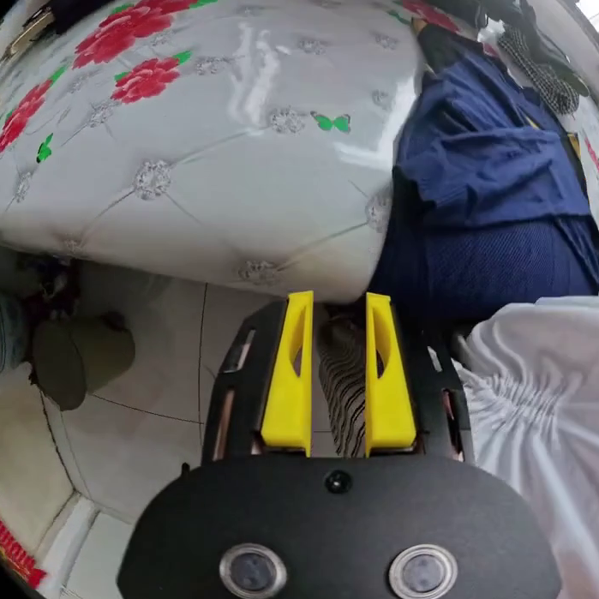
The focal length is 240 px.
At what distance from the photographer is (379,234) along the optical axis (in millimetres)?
211

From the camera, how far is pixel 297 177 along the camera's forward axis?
0.20 m

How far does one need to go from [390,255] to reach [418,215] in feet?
0.16

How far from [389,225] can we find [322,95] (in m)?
0.16

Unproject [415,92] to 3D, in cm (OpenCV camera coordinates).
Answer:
(13.8, -27.4, 22.2)

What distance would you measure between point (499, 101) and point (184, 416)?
1514 mm

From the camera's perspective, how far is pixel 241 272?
22.2 cm

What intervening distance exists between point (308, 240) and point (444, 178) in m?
0.15

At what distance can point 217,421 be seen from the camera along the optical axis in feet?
0.23

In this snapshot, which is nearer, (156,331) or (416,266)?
(416,266)

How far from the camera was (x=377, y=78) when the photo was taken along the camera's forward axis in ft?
0.71

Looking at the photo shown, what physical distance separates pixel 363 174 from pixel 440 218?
0.283 ft

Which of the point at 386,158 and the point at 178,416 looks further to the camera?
the point at 178,416

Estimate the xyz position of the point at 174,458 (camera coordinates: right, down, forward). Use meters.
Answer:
(-0.679, 0.804, 1.015)

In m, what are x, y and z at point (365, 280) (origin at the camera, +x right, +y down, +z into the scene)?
(0.064, -0.019, 0.231)

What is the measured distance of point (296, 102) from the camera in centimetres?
20.1

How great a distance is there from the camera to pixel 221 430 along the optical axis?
0.219ft

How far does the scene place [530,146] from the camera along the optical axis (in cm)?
23.5

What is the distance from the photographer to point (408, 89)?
22.1cm

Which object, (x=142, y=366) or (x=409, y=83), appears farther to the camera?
(x=142, y=366)

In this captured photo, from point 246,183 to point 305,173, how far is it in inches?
2.06
